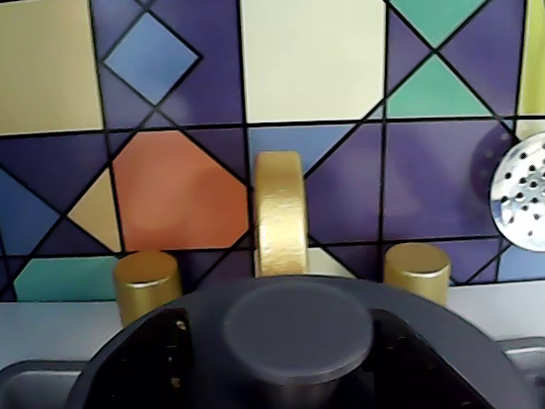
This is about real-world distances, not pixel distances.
The direct distance between pixel (218,127) and pixel (180,62) works out to 0.031 meters.
Straight-line distance, pixel (351,191) to pixel (4,218): 0.153 meters.
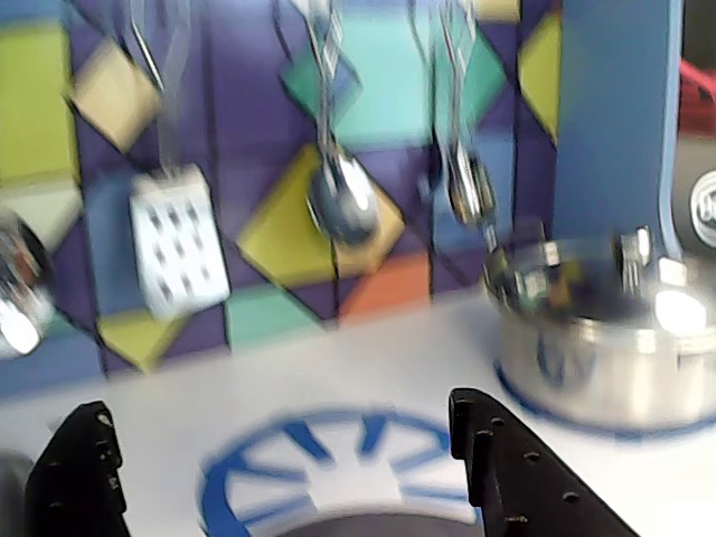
The direct distance between pixel (592,313) and pixel (114,331) works out to 0.209 meters.
Straight-line distance, pixel (404,170) to pixel (593,125): 0.120 meters.
